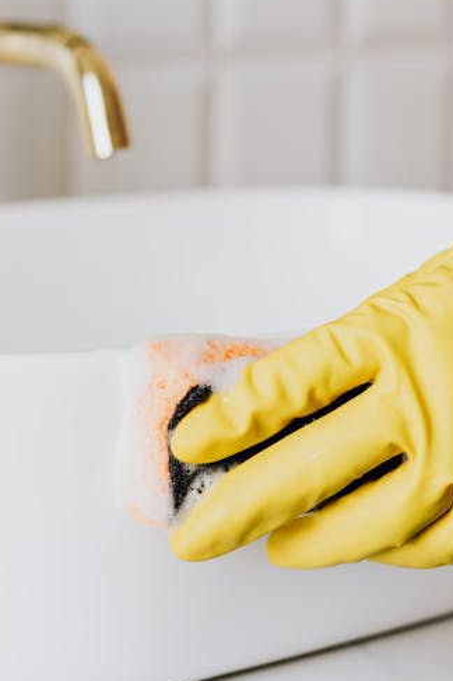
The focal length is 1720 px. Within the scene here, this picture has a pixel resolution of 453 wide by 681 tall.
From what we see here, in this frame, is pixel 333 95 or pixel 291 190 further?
pixel 333 95

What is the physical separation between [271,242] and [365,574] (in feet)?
1.25

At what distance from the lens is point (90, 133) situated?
76cm

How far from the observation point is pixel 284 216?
92cm

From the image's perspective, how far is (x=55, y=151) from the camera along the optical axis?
1.02 metres

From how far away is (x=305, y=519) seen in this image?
1.63ft

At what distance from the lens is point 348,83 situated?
1.14 m

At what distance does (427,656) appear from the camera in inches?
22.6

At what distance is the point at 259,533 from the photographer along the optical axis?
0.47 meters

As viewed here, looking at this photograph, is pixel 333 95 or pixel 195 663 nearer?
pixel 195 663

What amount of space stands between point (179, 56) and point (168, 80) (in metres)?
0.02

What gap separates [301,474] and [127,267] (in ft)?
1.40

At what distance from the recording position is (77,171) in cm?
103

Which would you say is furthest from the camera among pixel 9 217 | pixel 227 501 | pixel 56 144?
pixel 56 144

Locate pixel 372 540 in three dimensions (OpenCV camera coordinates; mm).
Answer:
(41, 55, 480)

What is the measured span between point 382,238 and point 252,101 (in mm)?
242

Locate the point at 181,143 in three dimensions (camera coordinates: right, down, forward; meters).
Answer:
(-0.03, -0.12, 1.07)

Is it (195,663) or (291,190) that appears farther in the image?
(291,190)

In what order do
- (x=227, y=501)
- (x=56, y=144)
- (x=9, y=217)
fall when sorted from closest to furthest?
(x=227, y=501)
(x=9, y=217)
(x=56, y=144)

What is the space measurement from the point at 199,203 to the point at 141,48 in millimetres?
183

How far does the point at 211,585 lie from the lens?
52 cm

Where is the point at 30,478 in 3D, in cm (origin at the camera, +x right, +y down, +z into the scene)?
(-5, 4, 47)

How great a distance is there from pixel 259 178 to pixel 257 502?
661mm
